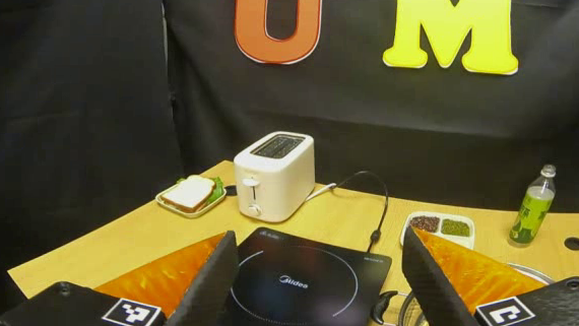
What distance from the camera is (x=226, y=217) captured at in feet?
2.277

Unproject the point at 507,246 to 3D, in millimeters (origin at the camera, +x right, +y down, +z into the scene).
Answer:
(415, 214, 523)

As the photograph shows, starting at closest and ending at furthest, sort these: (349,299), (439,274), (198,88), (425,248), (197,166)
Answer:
(439,274), (425,248), (349,299), (198,88), (197,166)

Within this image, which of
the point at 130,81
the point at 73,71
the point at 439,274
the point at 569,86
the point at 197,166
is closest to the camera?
the point at 439,274

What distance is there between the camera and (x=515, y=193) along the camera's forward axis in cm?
68.8

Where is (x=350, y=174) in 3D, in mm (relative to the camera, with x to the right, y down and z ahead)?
(163, 37, 860)

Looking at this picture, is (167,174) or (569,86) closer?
(569,86)

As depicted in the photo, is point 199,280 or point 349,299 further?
point 349,299

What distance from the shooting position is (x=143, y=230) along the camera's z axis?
0.629m

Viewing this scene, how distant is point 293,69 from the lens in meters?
0.814

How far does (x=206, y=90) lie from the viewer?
958mm

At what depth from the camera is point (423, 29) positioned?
63.5 centimetres

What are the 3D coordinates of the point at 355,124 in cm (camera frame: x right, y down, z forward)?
(16.5, -10.8, 79.9)

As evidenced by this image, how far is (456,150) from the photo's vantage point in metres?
0.713

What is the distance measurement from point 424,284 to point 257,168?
1.711 ft

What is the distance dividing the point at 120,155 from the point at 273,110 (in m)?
0.507

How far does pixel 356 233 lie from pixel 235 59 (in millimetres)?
621

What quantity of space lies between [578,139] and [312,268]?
0.703 m

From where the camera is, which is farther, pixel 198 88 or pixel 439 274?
pixel 198 88

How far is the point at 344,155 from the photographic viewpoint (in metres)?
0.845

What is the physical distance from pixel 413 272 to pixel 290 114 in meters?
0.767

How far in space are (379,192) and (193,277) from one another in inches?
29.04

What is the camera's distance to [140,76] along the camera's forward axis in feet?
2.899
